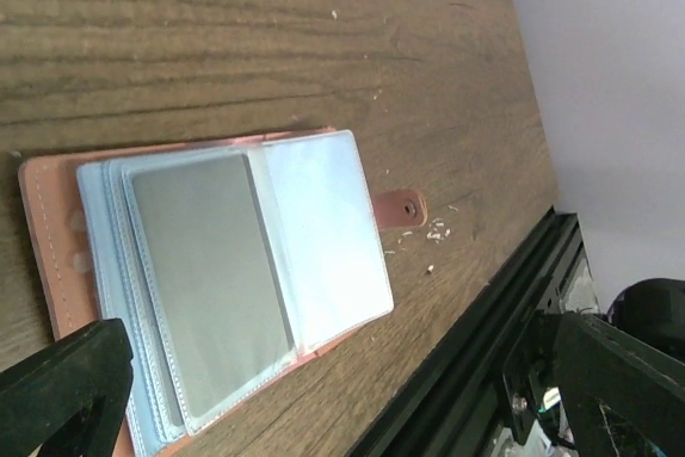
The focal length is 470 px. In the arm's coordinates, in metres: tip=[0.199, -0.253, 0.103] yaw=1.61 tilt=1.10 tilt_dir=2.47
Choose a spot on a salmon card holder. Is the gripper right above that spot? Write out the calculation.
Salmon card holder: pixel (233, 251)
Going straight down, the gripper lands at: (130, 339)
Offset right in the picture ~ 0.036 m
Offset up in the picture ~ 0.032 m
Picture right, in the arm's axes = (cos(yaw), sin(yaw)) = (cos(1.61), sin(1.61)) = (-0.039, 0.999)
Picture up, in the arm's axes = (-sin(yaw), cos(yaw)) = (-0.999, -0.039)
Move = offset right * picture right + offset up * picture up = 0.036 * (-0.039, 0.999) + 0.032 * (-0.999, -0.039) = (-0.033, 0.035) m
Target = tip + move = (0.199, -0.253) + (-0.033, 0.035) = (0.166, -0.218) m
Length of the move = sqrt((-0.033)**2 + 0.035**2) = 0.048 m
Lined up (within 0.02 m)? 0.048 >= 0.02, so no
